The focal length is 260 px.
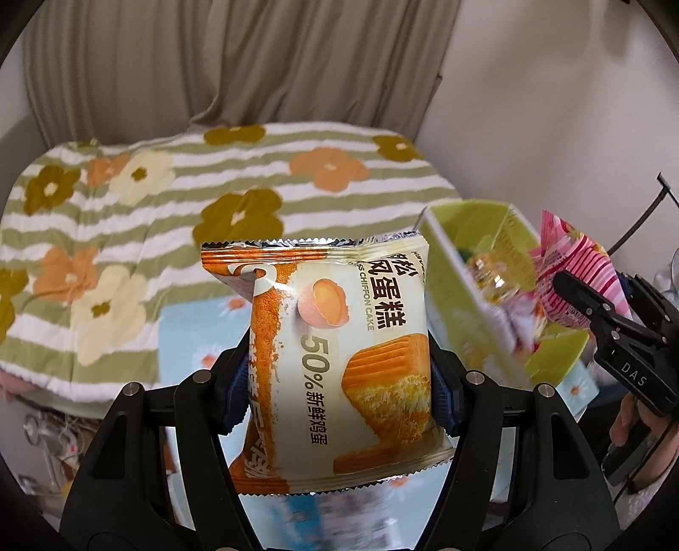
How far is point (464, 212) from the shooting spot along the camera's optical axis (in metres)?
0.462

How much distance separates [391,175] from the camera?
1.068 meters

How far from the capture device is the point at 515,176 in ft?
3.044

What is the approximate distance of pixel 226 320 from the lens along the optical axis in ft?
1.210

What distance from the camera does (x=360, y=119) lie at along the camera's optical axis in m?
1.355

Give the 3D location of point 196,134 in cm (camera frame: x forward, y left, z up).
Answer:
(100.3, 67.6, 60.1)

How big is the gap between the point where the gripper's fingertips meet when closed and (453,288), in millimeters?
276

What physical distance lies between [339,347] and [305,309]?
0.018 meters

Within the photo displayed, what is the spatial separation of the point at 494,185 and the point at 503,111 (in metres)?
0.367

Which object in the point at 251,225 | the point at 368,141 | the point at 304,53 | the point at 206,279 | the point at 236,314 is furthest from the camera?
the point at 368,141

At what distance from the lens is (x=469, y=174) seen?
46.22 inches

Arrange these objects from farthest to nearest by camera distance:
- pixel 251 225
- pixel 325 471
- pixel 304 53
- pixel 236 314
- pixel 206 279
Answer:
pixel 304 53, pixel 251 225, pixel 206 279, pixel 236 314, pixel 325 471

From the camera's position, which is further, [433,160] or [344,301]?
[433,160]

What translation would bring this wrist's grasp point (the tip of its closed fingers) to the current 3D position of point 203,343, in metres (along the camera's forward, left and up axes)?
(0.206, 0.201, -0.087)

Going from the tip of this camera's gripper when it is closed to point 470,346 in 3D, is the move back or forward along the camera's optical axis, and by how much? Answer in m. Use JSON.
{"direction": "forward", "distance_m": 0.198}

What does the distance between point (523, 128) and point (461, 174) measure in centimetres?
45.2

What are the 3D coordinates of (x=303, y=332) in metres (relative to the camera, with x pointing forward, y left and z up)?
(0.088, 0.012, -0.025)

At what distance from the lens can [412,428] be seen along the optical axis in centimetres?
8.0

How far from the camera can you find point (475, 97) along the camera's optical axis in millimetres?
994

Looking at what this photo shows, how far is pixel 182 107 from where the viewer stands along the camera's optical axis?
37.45 inches

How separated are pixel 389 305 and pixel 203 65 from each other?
4.004 feet

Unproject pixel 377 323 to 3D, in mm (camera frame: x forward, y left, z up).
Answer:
(92, -14, -22)

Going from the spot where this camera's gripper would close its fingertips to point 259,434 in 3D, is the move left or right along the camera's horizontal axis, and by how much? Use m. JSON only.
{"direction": "left", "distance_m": 0.029}

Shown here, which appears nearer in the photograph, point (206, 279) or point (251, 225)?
point (206, 279)

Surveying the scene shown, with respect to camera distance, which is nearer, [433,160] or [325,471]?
[325,471]

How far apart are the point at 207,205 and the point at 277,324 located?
0.828m

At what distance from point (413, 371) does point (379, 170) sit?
1.094 meters
